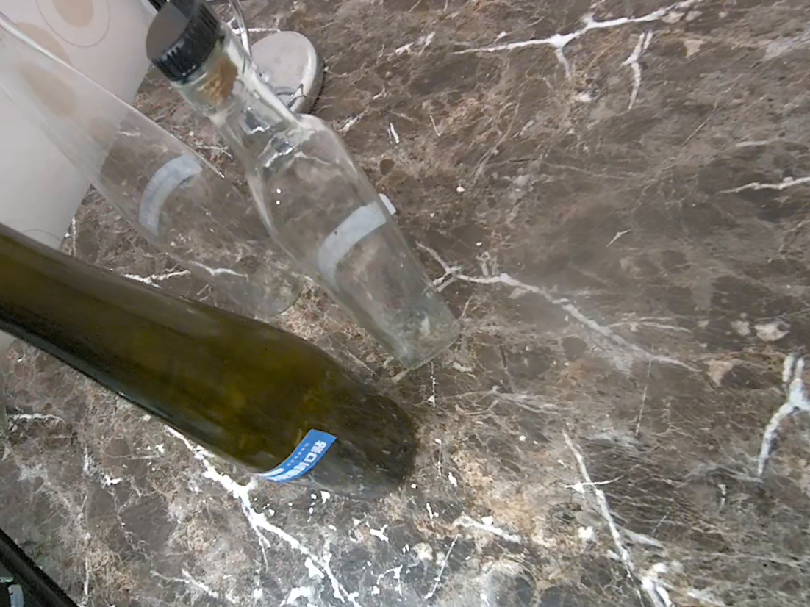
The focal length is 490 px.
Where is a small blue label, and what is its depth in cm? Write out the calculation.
Pixel: (300, 455)
Edge pixels: (274, 481), (330, 434)
Size in pixels = √((330 - 274)² + (481 - 434)²) = 73 px
Actual size ≈ 3.8 cm
Depth = focal length × actual size / size in pixels = 490 × 3.8 / 73 = 25.5 cm
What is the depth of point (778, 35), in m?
0.351
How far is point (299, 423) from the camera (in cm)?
24.4
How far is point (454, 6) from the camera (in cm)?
50.0
